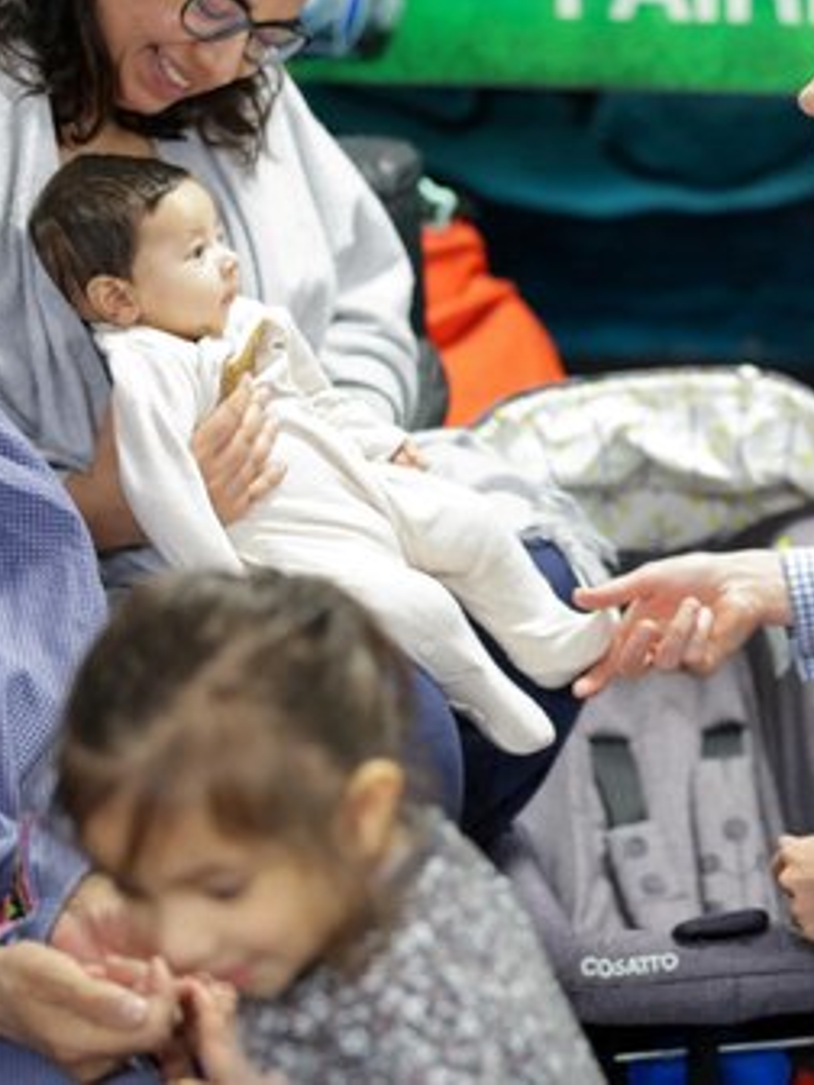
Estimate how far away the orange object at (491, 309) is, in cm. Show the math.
Endpoints: (429, 224), (490, 411)
True size ≈ 27.3 cm
Size in the image = √((490 − 429)² + (411 − 224)²) = 197 px
Focal length ≈ 2690 px
Distance = focal length × true size ÷ size in the image = 2690 × 27.3 ÷ 197 = 372.8 cm
